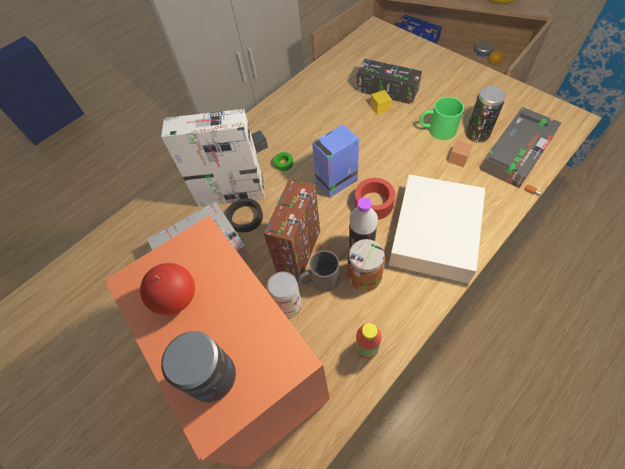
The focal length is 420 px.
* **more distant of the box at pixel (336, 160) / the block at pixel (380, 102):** block
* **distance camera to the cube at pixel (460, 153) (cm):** 114.2
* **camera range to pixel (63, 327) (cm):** 101.0
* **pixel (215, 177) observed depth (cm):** 106.8
